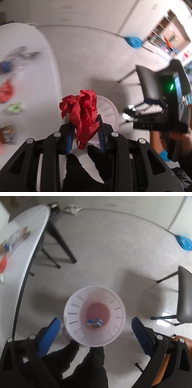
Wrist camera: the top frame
What's farther from the viewpoint: pixel (x=118, y=39) or the crumpled red paper at (x=82, y=112)?
Answer:
pixel (x=118, y=39)
What's farther from the viewpoint: pixel (x=34, y=103) or pixel (x=61, y=33)?
Answer:
pixel (x=61, y=33)
What's farther from the viewpoint: pixel (x=95, y=34) or pixel (x=56, y=57)?
Answer:
pixel (x=95, y=34)
What's farther from the viewpoint: pixel (x=84, y=55) or pixel (x=105, y=48)?
Answer:
pixel (x=105, y=48)
